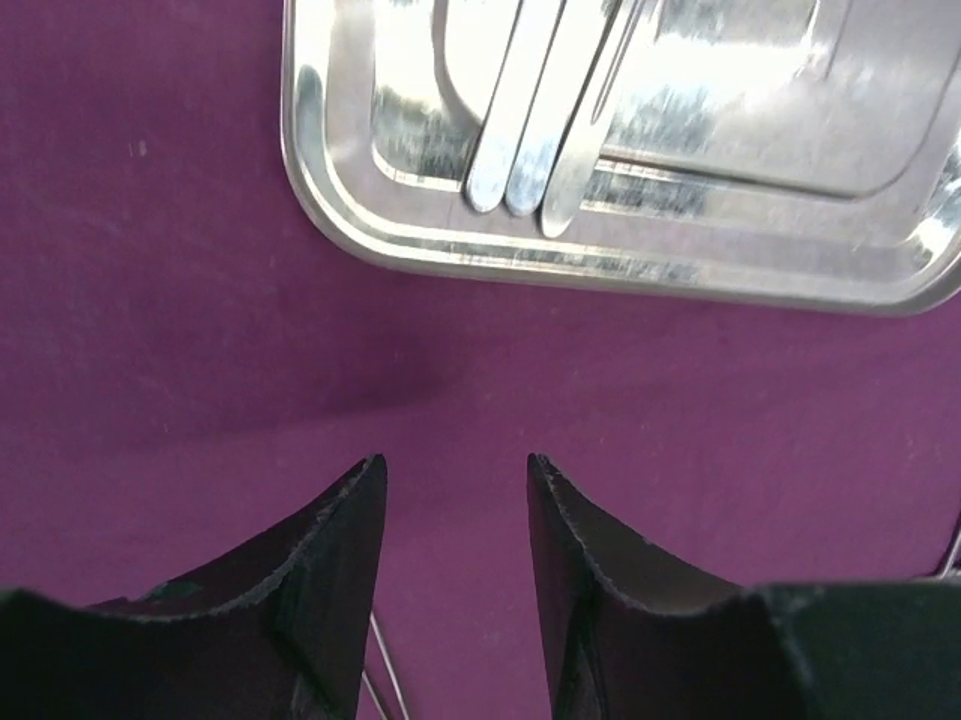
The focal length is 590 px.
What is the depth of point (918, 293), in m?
0.22
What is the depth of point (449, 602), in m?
0.23
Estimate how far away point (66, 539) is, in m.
0.18
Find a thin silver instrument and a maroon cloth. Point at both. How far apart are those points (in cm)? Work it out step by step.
Thin silver instrument: at (589, 128), depth ≈ 17.0 cm
Maroon cloth: at (198, 353), depth ≈ 16.7 cm
Difference across the image ≈ 13.0 cm
Depth difference = 17.0 - 16.7 = 0.3 cm
Total distance = sqrt(difference across the image^2 + depth difference^2) = sqrt(13.0^2 + 0.3^2) = 13.0 cm
